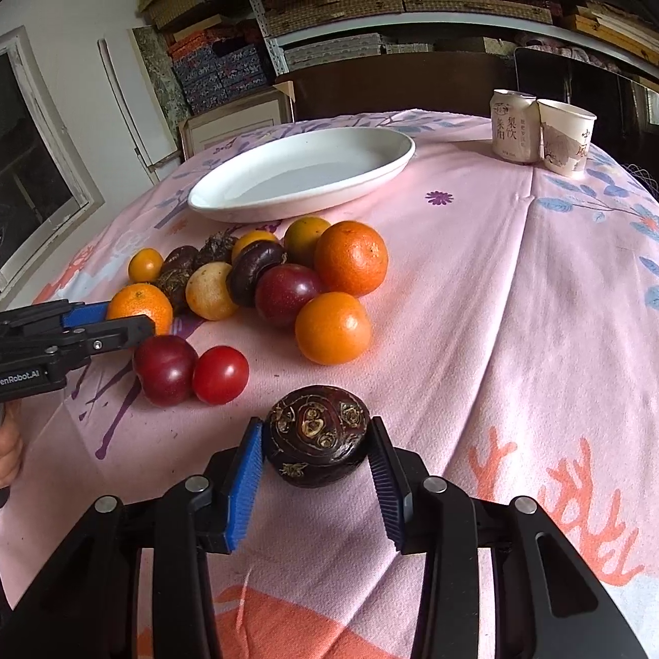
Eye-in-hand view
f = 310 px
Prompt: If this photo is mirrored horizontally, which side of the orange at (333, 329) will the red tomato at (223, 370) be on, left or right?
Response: right

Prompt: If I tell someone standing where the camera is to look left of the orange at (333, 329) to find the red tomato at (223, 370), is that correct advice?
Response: yes

